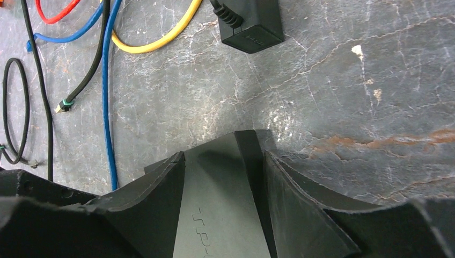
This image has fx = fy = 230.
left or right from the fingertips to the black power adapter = right
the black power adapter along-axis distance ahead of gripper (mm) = 38
